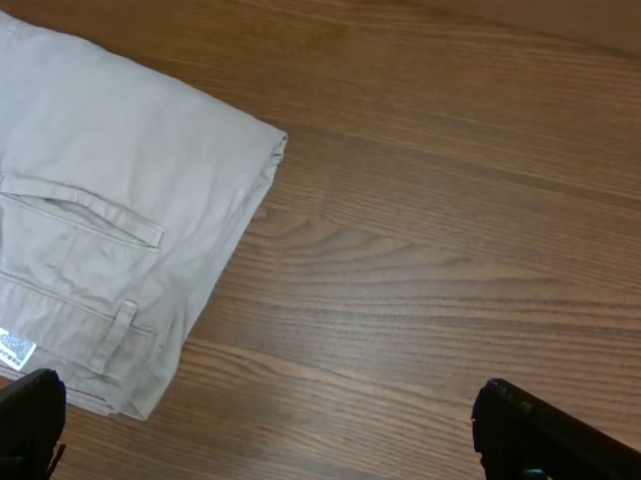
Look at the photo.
Prompt: How far off is the small white label from the hand's fingertips?
Response: about 30.7 cm

